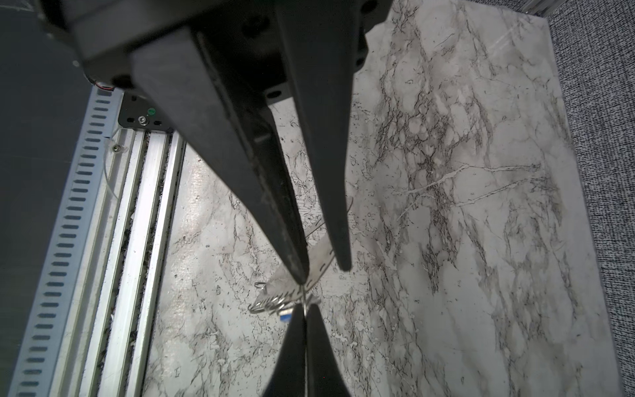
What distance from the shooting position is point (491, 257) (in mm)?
361

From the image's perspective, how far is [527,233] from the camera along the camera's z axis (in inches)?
14.93

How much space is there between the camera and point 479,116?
0.414m

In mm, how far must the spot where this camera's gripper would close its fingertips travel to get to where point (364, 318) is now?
261

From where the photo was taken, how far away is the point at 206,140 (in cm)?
6.0

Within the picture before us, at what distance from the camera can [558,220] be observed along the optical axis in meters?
0.394

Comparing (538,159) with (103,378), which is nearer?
(103,378)

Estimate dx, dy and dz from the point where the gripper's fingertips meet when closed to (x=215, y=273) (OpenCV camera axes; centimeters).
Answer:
(-12.3, 5.2, 20.2)

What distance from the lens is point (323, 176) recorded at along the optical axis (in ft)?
0.213

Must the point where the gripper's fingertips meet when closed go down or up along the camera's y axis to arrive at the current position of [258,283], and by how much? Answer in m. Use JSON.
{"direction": "down", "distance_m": 0.067}

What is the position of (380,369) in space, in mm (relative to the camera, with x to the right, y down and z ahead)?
(99, 229, 303)

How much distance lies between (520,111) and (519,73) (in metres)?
0.083

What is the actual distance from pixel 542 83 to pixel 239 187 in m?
0.667

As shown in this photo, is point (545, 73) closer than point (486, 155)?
No

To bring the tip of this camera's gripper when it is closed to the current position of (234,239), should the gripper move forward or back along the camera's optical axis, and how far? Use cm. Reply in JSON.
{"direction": "forward", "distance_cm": 21.4}

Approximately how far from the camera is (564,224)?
0.394 metres

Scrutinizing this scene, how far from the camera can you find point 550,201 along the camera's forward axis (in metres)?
0.400

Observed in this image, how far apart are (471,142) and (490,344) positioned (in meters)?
0.307

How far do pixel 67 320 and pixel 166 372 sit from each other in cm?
13.0

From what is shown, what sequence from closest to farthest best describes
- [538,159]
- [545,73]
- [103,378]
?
[103,378]
[538,159]
[545,73]

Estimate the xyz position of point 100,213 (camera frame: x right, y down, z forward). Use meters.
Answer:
(-0.271, 0.028, 0.290)

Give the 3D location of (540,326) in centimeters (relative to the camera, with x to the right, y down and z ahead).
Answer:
(36.8, 20.1, 35.0)

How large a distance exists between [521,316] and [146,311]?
0.544 metres

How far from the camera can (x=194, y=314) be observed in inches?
11.17

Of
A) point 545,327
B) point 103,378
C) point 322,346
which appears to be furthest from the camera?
point 545,327

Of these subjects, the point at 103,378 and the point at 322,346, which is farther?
the point at 103,378

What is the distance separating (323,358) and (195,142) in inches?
2.69
